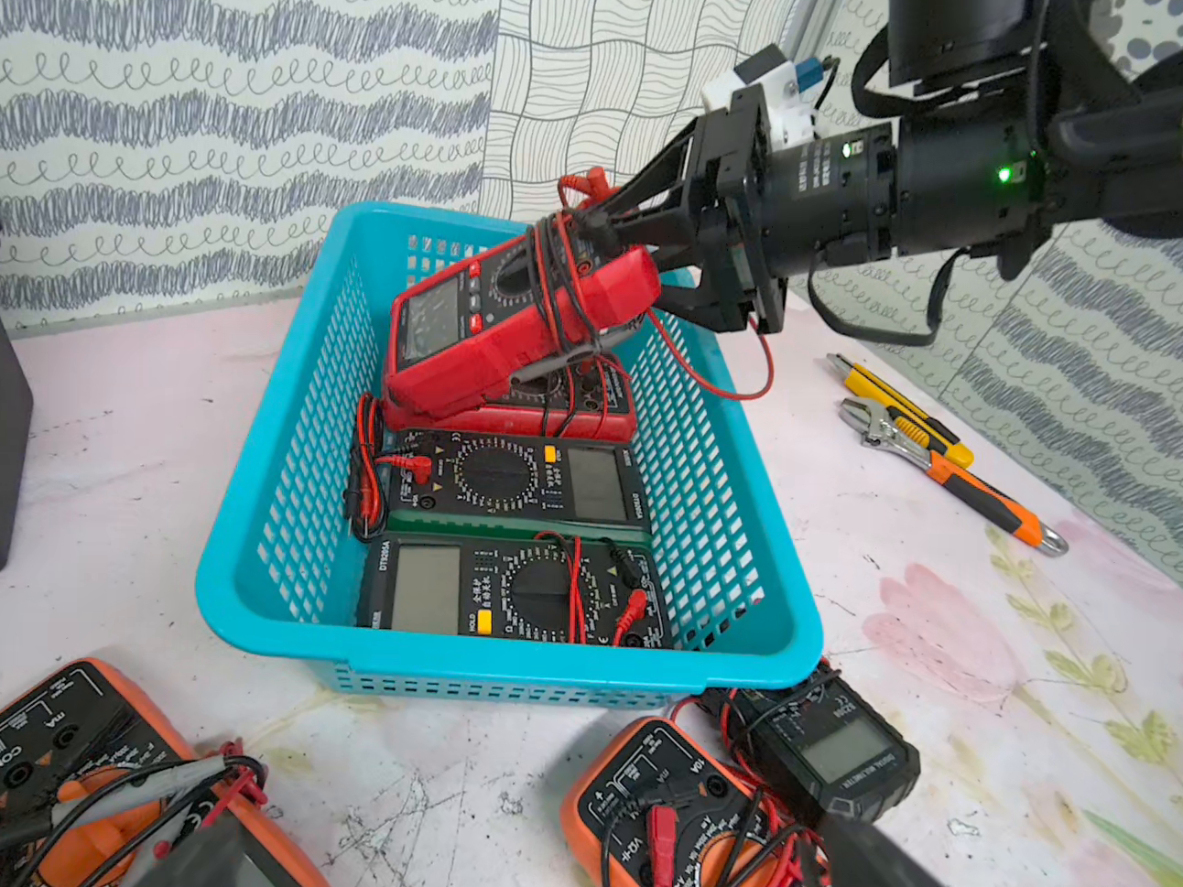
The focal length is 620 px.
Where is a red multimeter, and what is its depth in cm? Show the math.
Location: (469, 322)
Opposite edges: (385, 376), (643, 248)
Apparent size = √((643 − 385)² + (376 − 248)²) = 288 px
True size ≈ 17.0 cm
Distance = focal length × true size / apparent size = 620 × 17.0 / 288 = 36.6 cm
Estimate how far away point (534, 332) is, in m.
0.350
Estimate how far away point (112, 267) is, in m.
0.487
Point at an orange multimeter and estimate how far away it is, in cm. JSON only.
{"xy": [84, 726], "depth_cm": 26.2}
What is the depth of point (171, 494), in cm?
38.7
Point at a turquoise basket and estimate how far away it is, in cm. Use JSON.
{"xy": [280, 574], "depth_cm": 28.5}
